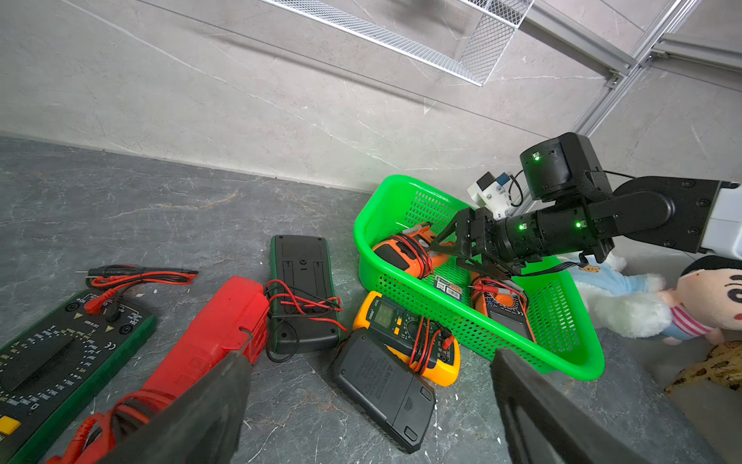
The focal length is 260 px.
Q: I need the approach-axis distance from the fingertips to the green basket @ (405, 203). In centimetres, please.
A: Estimated 42.6 cm.
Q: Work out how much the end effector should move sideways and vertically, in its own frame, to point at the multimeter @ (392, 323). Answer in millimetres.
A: Shift 29 mm right and 179 mm down.
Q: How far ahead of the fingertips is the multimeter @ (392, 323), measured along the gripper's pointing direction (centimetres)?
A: Close to 18.8 cm.
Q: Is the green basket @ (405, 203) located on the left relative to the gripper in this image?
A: no
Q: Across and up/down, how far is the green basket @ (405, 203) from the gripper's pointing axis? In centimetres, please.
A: Go 7.2 cm right and 12.0 cm down.
